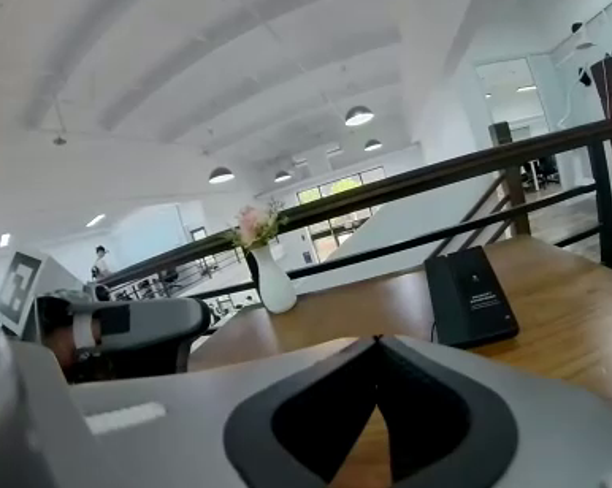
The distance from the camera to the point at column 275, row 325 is 30 inches.
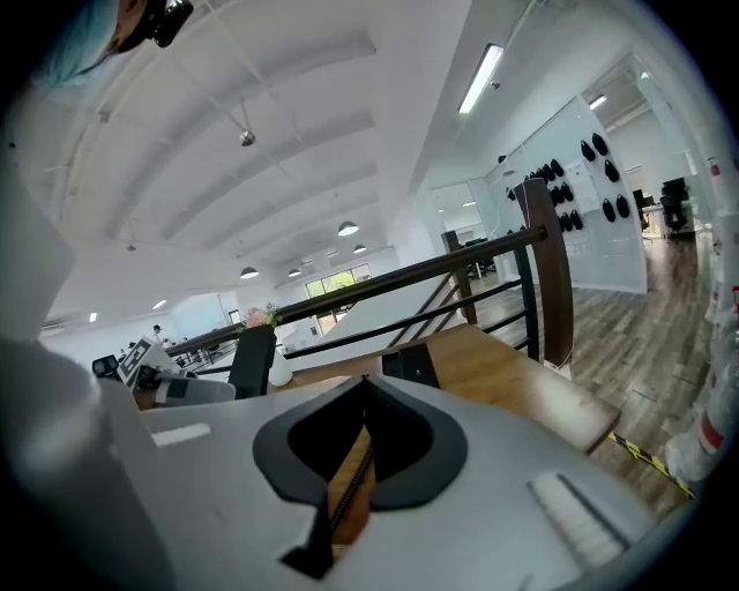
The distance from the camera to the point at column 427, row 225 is 131 inches.
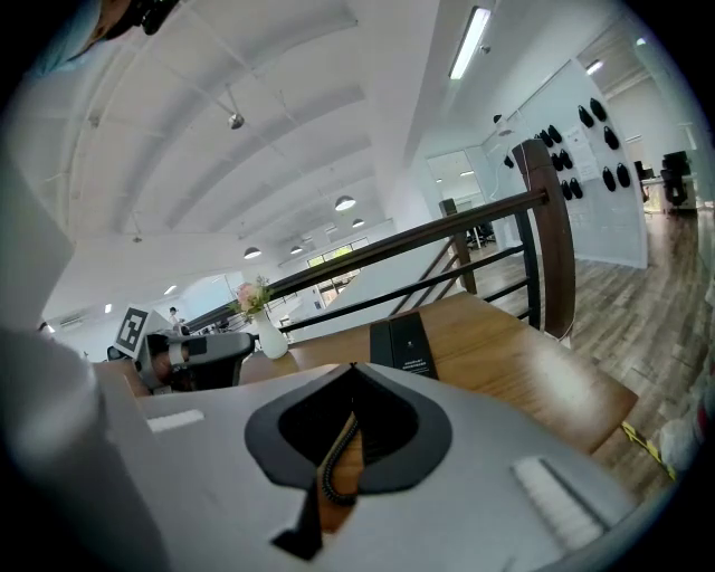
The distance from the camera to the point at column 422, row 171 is 117 inches.
